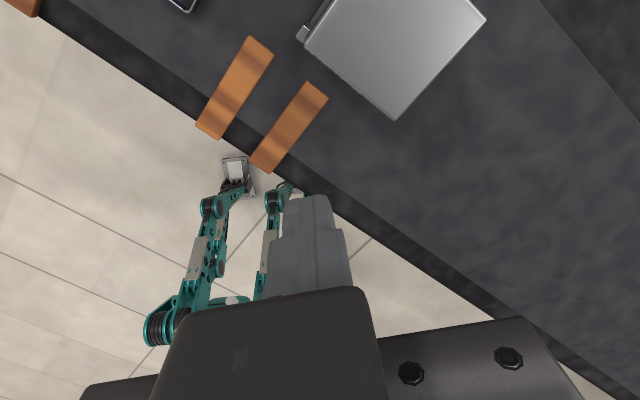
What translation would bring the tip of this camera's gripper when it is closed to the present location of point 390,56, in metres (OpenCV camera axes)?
(0.064, -0.132, 0.130)

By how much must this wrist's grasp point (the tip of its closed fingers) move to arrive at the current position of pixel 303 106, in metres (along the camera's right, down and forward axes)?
(-0.019, -0.140, 0.311)

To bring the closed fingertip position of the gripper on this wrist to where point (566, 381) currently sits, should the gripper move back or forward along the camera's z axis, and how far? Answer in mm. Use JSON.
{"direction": "back", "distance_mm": 101}

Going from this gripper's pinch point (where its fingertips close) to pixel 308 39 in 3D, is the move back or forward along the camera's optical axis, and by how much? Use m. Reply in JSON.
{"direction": "forward", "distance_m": 0.124}

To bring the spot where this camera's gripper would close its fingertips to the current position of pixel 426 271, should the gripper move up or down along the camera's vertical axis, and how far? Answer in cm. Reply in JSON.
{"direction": "down", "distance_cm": 12.6}

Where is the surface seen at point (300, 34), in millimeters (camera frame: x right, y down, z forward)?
(-20, -172, 352)

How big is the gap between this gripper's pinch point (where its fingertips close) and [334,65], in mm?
185

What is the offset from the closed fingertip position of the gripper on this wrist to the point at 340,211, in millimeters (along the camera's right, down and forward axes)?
(39, 9, 417)

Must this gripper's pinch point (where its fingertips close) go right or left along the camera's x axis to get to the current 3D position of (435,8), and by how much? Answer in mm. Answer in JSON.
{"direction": "right", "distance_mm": 96}

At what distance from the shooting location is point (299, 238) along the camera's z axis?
0.406 feet

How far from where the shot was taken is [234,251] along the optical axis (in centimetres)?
175.9

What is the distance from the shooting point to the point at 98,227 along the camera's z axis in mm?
1686

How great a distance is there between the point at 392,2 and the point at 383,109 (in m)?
0.085

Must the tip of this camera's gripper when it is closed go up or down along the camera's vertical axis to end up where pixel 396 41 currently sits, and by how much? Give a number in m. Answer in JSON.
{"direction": "up", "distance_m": 0.142}

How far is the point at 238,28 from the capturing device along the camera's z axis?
42.3cm

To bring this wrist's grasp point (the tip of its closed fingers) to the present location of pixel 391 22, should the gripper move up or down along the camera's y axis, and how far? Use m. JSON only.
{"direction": "up", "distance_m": 0.154}

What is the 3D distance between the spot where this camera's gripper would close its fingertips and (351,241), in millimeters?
1583

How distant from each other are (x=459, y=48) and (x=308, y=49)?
0.127m

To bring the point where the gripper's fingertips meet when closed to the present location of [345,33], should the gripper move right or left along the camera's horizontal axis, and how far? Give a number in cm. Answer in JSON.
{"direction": "right", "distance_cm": 2.5}
